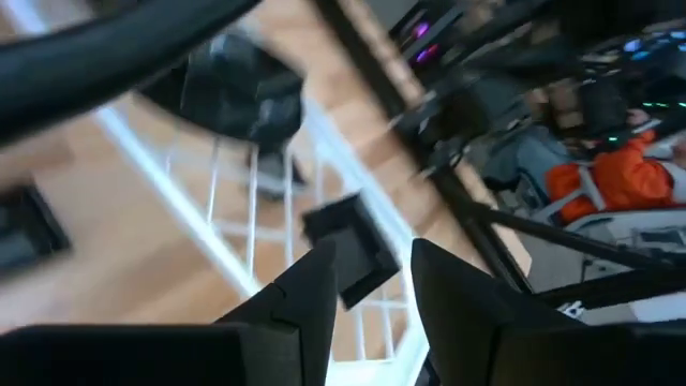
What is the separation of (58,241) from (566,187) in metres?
2.158

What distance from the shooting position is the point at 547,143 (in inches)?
78.56

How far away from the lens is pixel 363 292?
0.716 feet

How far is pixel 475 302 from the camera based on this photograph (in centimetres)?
6.6

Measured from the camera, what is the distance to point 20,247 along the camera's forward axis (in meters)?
0.236

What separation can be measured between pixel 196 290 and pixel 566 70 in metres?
0.366

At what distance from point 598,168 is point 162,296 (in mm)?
2022

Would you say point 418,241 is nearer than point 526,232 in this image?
Yes

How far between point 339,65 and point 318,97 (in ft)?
0.371

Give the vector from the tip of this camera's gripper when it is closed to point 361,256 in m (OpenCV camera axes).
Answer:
(0.001, 0.020, 0.118)

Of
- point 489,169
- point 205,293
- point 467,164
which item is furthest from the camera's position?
point 489,169

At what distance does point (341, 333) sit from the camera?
14.92 inches

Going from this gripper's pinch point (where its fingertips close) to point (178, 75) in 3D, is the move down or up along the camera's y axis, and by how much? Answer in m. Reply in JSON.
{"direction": "up", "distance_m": 0.081}

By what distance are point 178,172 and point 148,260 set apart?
0.092m

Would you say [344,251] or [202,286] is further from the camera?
[202,286]

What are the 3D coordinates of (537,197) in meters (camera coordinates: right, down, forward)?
(1.153, 0.008, 2.069)

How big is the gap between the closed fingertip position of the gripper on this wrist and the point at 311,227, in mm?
111

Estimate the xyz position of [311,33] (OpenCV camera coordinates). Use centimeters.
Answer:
(-5.9, -28.1, 59.8)

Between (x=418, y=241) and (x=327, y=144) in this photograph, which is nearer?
(x=418, y=241)

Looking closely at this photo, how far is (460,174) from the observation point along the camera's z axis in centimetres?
70.7

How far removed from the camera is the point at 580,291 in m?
0.565

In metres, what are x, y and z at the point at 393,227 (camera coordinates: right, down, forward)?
(0.039, 0.025, 0.277)

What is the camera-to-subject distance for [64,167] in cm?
28.0

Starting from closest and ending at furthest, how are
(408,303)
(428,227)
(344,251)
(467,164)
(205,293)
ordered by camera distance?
(344,251)
(408,303)
(205,293)
(428,227)
(467,164)

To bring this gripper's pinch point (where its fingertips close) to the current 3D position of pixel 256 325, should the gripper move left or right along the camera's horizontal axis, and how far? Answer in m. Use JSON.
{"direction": "left", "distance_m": 0.025}

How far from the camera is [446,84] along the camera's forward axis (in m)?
0.585

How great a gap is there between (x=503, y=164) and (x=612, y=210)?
0.639 m
